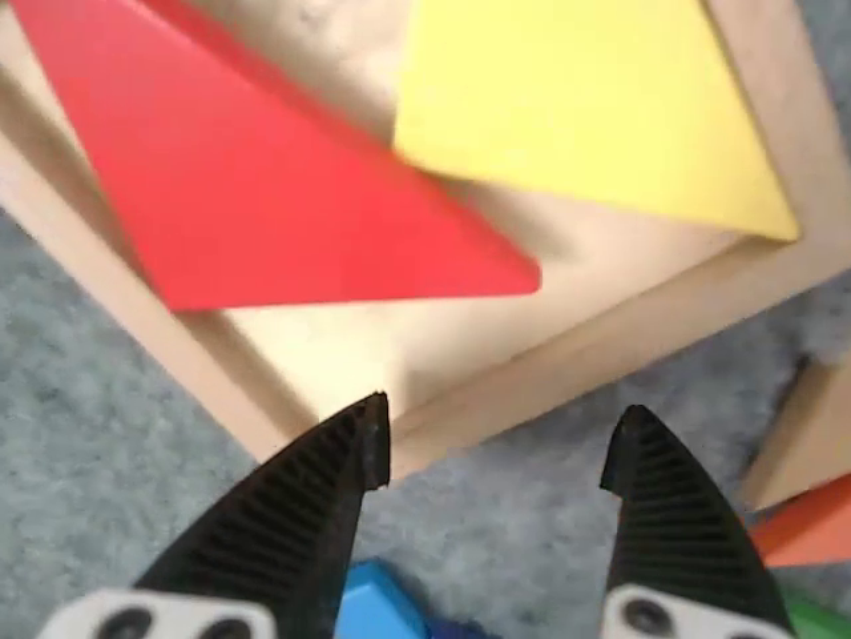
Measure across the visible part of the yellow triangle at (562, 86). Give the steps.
True size ~ 5.5 cm
Opposite edges: (406, 56), (752, 123)
Size in the image = sqrt((752 - 406)**2 + (123 - 56)**2) = 352 px
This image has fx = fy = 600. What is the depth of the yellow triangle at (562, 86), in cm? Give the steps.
Distance from the camera = focal length * true size / size in the image = 600 * 5.5 / 352 = 9.4 cm
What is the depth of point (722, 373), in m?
0.128
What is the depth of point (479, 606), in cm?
16.6
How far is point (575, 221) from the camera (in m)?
0.111
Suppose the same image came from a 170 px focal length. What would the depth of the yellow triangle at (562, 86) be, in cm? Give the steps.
Distance from the camera = focal length * true size / size in the image = 170 * 5.5 / 352 = 2.7 cm
